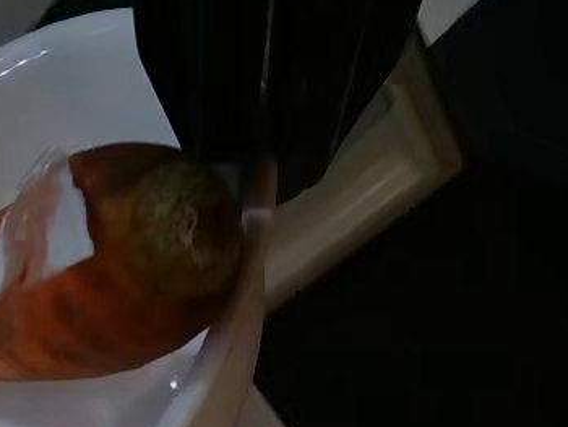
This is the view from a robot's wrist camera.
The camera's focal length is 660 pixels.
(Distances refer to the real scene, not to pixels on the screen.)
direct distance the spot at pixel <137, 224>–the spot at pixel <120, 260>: 0.5 cm
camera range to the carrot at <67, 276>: 8.8 cm
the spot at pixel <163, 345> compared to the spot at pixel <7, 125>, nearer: the spot at pixel <163, 345>
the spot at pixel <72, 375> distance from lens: 10.4 cm
